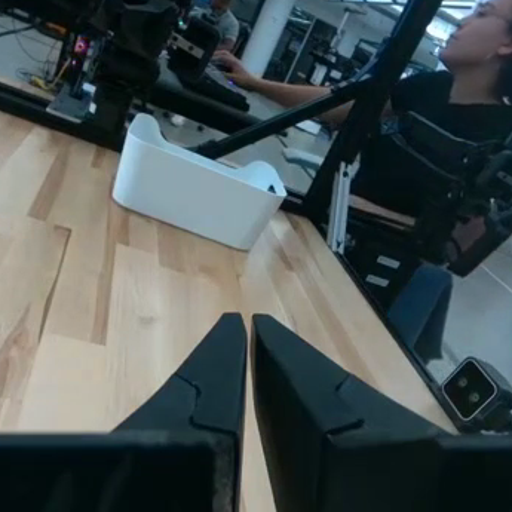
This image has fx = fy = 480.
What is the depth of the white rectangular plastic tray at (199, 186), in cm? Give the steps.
Real size ≈ 18.2 cm
Opposite edges: (121, 155), (271, 215)
Size in pixels = √((271 - 121)² + (215 - 155)²) = 162 px
Depth = focal length × real size / size in pixels = 480 × 18.2 / 162 = 53.9 cm
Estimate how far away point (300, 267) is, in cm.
60.8
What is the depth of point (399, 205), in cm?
86.7
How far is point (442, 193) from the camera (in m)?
0.831
